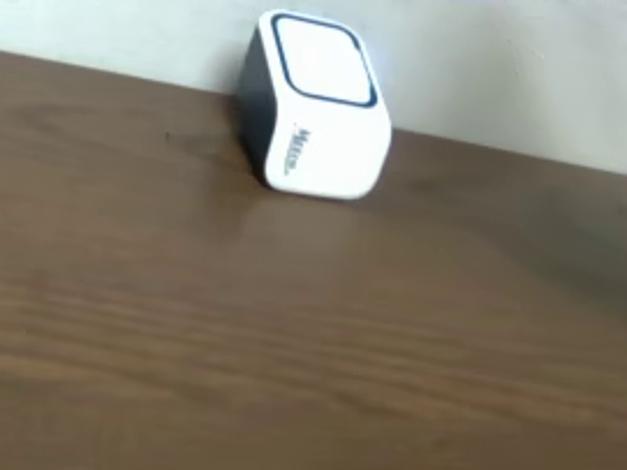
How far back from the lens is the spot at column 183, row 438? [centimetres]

31.0cm

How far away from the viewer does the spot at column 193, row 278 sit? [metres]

0.405m

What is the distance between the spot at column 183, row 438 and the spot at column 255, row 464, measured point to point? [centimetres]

3.2cm

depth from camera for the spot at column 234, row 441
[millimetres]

321mm

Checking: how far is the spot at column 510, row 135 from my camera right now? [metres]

0.748m

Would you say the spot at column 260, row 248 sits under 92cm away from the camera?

Yep

